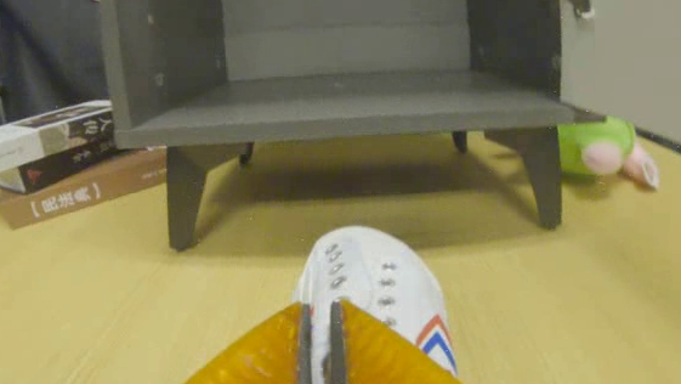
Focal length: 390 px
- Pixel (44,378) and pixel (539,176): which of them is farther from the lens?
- Pixel (539,176)
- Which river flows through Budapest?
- The Danube
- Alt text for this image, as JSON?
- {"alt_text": "A gripper with orange fingers at a white shoe in front of a dark grey open shelf, with books on the left and a green and pink toy on the right."}
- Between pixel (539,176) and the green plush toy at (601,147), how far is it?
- About 13.4 centimetres
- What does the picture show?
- An orange-fingered gripper is at a white shoe on a yellowish wooden surface, in front of a small dark grey shelf on legs with books and a green and pink toy nearby.
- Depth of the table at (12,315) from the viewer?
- About 21.8 centimetres
